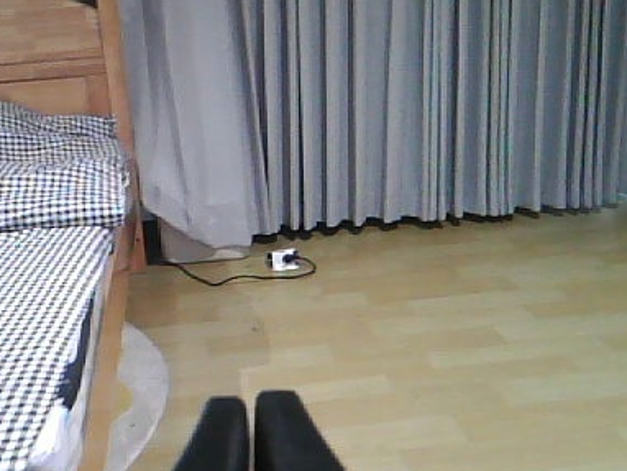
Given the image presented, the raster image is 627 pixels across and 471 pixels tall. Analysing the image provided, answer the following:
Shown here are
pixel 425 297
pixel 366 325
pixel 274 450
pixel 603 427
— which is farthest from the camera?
pixel 425 297

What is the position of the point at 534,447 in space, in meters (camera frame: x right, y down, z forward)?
(0.487, 0.471, 1.861)

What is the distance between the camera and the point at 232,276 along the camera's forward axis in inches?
114.84

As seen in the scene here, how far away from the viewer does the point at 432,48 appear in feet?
10.375

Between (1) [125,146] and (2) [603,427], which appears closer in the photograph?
(2) [603,427]

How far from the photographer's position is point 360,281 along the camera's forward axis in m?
2.826

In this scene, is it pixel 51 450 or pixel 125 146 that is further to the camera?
pixel 125 146

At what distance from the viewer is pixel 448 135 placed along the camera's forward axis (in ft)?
10.737

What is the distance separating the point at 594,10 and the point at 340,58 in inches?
38.56

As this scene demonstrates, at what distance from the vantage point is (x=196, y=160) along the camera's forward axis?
2944 mm

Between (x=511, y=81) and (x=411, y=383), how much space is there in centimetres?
156.3

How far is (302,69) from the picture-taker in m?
3.074

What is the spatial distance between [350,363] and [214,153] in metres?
1.078

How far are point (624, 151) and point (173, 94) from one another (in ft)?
6.050

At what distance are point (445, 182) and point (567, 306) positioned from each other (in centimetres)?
87.9

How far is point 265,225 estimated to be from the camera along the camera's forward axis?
323.2 centimetres

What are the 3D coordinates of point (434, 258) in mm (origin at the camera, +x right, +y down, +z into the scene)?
(438, 84, 3019)

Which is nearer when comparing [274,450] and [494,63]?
[274,450]

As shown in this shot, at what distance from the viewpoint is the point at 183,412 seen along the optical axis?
79.48 inches

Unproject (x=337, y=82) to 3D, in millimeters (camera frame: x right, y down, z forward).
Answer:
(90, -583, 3141)

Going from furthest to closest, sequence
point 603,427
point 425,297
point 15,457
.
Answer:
1. point 425,297
2. point 603,427
3. point 15,457

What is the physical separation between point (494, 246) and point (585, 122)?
0.676 m

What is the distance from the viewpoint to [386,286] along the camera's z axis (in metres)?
2.786
